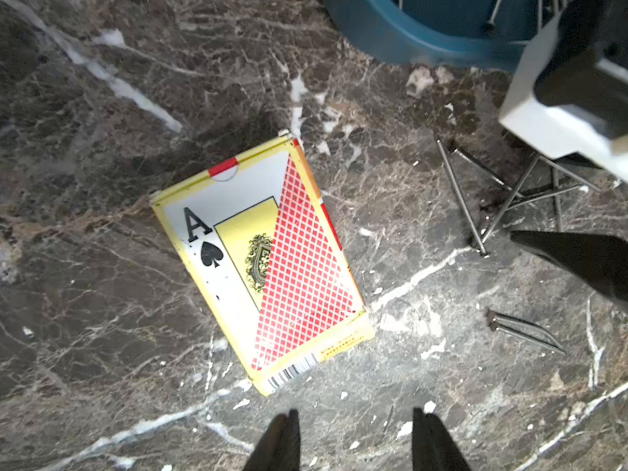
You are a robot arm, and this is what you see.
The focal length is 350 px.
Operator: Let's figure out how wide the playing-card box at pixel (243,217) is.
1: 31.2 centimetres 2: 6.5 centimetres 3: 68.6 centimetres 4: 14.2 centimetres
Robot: 2
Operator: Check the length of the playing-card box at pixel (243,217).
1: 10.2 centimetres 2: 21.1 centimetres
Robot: 1
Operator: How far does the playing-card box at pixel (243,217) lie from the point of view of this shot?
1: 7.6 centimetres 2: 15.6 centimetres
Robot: 2
